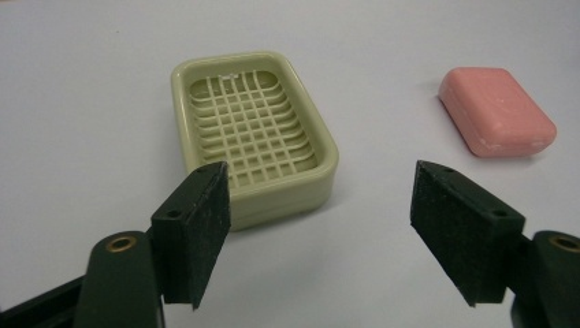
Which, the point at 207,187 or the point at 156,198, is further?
the point at 156,198

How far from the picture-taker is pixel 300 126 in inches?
7.72

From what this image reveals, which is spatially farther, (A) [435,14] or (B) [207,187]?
(A) [435,14]

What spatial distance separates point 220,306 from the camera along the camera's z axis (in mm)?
144

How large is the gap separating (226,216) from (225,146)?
0.09m

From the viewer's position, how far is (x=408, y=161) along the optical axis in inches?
8.23

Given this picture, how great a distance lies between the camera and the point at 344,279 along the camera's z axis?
0.16 metres

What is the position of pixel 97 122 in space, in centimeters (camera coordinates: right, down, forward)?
(-13.6, -3.0, 20.9)

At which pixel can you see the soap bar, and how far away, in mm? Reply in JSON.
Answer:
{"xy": [497, 110], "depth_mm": 207}

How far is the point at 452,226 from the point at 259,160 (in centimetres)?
11.8

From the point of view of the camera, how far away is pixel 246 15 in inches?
12.34

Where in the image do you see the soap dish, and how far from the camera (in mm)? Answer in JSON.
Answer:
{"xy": [253, 134], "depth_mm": 193}

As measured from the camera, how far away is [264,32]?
11.67 inches

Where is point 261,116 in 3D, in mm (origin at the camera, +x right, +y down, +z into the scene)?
(-20, -33, 210)

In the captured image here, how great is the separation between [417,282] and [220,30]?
10.79 inches

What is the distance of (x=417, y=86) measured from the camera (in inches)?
10.32

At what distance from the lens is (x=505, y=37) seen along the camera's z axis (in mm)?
330

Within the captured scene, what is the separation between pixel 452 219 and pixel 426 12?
13.85 inches
